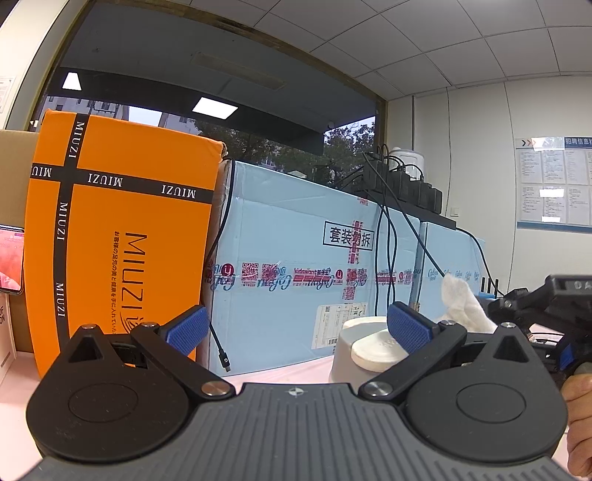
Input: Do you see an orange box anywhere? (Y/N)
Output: Y
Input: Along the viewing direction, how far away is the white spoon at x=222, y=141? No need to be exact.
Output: This image doesn't seem to have a white spoon in it.
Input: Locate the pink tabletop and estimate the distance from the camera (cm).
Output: x=281, y=373, 38cm
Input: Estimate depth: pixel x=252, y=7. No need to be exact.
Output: That's 166cm.
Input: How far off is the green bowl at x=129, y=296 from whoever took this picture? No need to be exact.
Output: No green bowl in view, so I can't say.
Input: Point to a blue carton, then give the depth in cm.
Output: x=296, y=259, 41cm
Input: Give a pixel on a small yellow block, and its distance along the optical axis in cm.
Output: This image doesn't seem to have a small yellow block in it.
